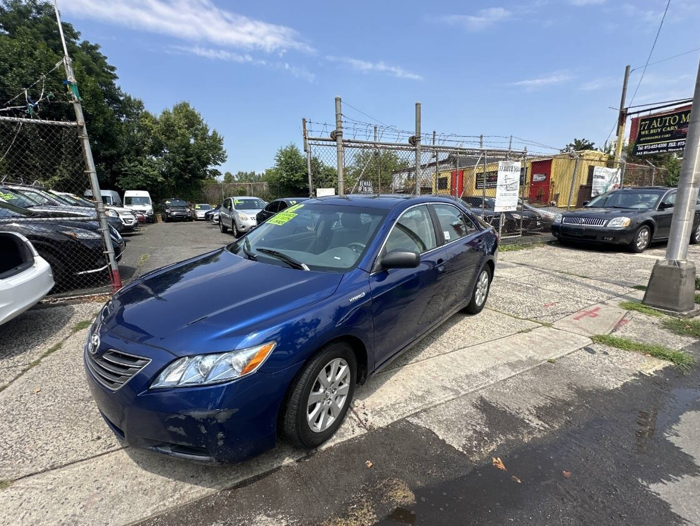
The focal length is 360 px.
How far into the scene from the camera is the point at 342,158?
6978 millimetres

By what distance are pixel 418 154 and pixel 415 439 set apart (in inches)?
262

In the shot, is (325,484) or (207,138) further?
(207,138)

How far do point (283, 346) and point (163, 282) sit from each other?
1290 mm

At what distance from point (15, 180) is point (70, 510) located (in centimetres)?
629

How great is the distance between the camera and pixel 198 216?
25.2m

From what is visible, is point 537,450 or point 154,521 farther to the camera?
point 537,450

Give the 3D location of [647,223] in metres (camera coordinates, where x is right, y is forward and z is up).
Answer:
(7.44, 9.22, 0.96)

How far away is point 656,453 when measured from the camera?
2.39 m

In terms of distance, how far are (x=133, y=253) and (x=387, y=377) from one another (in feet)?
29.9

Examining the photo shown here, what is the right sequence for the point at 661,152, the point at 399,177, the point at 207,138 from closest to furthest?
the point at 399,177 → the point at 661,152 → the point at 207,138

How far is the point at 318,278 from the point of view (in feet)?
8.13

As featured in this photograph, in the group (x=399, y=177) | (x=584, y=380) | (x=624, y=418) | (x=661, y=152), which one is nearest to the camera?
(x=624, y=418)

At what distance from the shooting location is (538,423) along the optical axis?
8.81 feet

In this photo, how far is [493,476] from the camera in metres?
2.15

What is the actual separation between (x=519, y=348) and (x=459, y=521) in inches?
97.7

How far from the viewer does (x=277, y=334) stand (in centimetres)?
197

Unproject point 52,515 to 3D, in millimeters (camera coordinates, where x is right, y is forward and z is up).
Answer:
(-1572, 1794, -1334)

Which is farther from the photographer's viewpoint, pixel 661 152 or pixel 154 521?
pixel 661 152

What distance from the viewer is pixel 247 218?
41.5ft

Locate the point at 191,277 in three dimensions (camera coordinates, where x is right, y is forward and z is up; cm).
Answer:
(-121, 268, -11)

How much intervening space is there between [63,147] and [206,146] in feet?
58.3

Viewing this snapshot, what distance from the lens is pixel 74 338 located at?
12.8 ft
